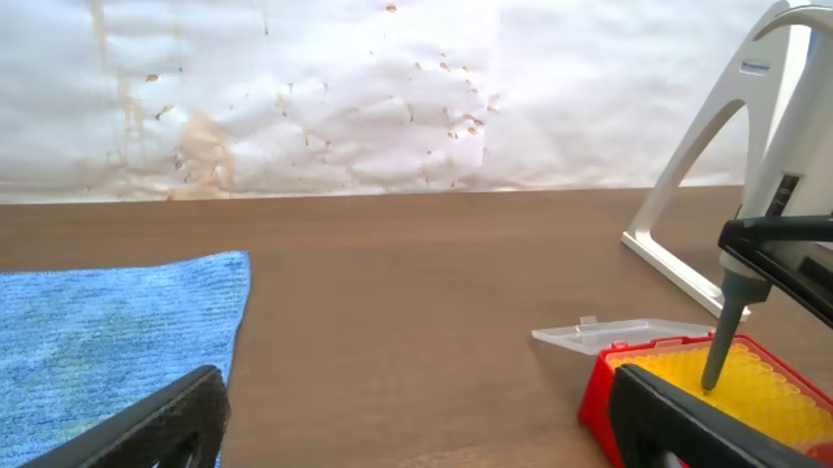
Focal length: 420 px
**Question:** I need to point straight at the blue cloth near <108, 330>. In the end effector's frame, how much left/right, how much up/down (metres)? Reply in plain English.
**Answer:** To center the blue cloth near <108, 330> on the tool axis, the gripper moves 0.259 metres to the left and 0.149 metres down.

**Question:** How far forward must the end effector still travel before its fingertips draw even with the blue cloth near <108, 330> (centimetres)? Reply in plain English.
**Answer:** The approach-axis offset between the TCP and the blue cloth near <108, 330> is 18.6 centimetres.

